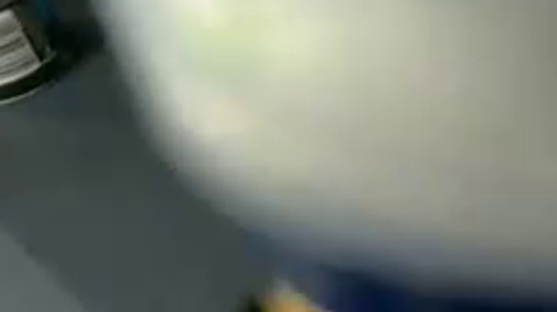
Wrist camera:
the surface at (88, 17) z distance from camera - 395 mm
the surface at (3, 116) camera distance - 347 mm
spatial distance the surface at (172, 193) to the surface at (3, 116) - 100 mm
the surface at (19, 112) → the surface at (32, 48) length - 31 mm
